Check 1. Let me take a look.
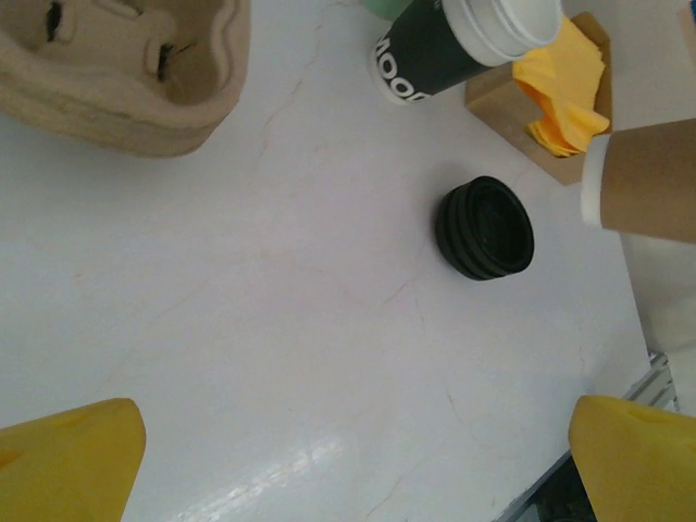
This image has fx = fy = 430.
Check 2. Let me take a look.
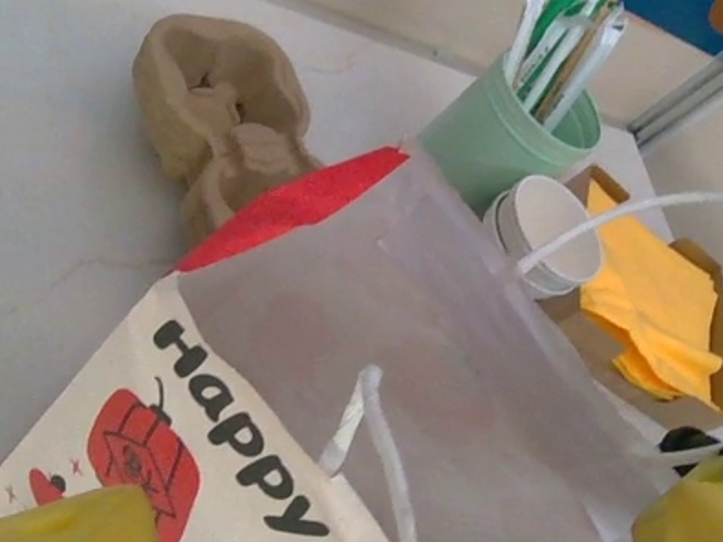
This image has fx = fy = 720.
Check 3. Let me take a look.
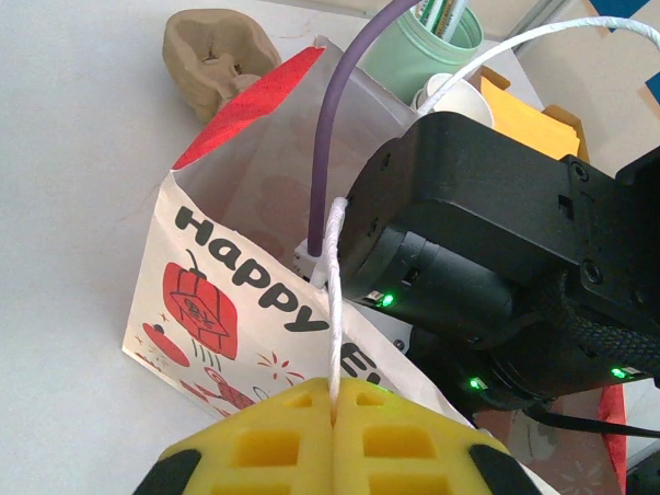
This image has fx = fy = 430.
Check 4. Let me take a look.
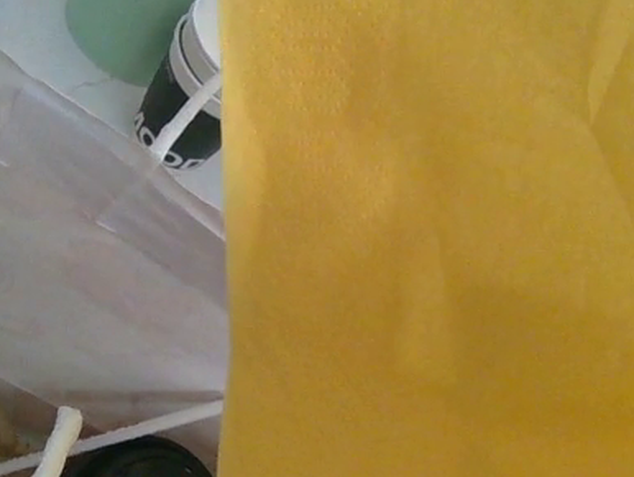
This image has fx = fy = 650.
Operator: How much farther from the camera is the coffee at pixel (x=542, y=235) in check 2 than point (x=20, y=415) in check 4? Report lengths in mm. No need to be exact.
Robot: 155 mm.
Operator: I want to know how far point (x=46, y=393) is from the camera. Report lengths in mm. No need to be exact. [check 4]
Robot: 335 mm.
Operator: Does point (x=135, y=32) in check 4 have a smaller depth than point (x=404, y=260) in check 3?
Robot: No.
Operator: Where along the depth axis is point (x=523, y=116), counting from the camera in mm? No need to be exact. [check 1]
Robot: 442 mm.
